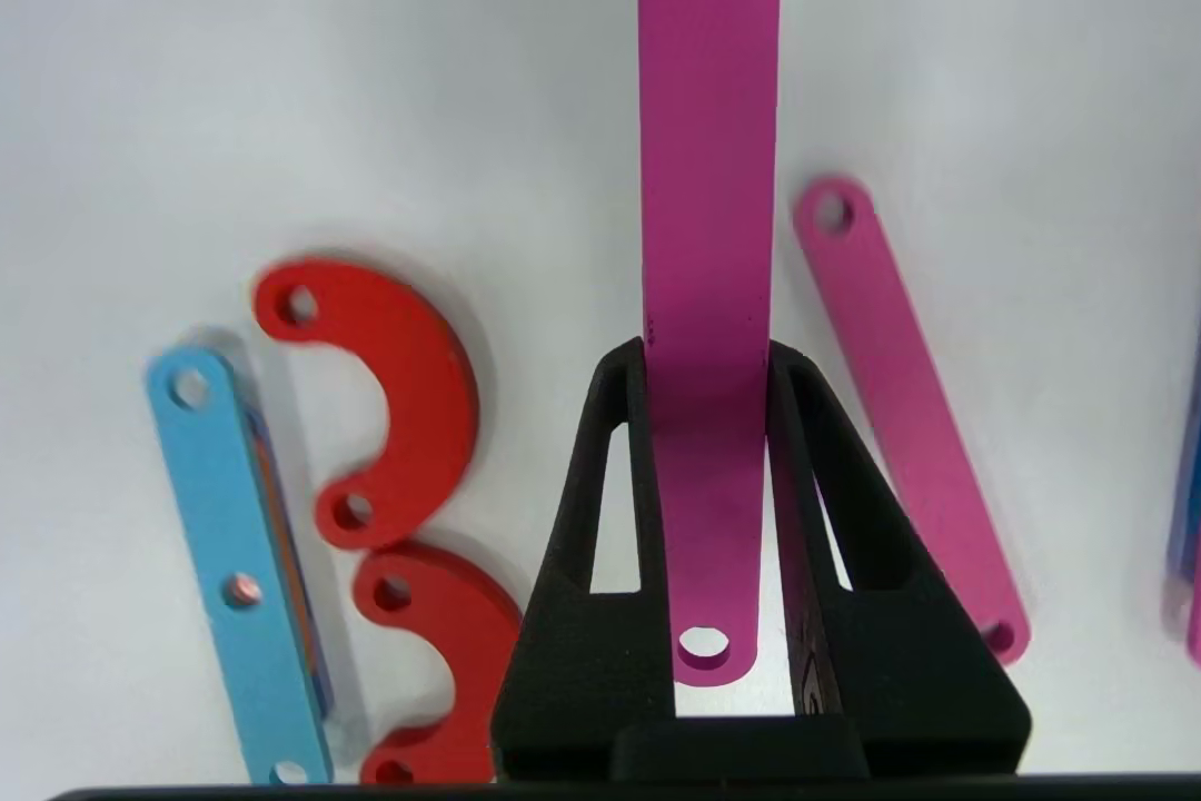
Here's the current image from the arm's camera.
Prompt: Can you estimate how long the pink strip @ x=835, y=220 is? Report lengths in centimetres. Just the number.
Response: 12.8

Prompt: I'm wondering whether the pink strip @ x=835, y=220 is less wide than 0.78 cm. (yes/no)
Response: no

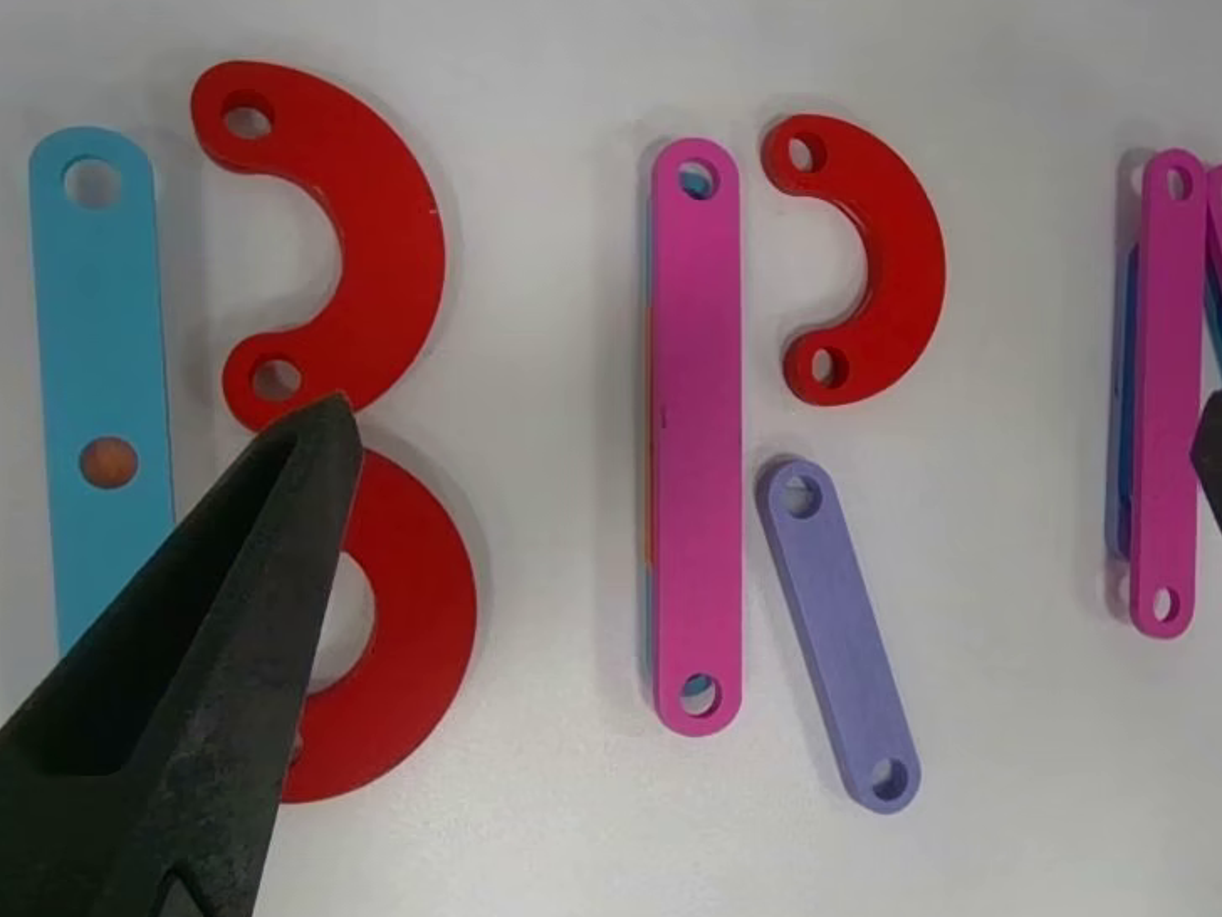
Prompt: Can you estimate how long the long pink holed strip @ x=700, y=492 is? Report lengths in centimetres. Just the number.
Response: 13.0

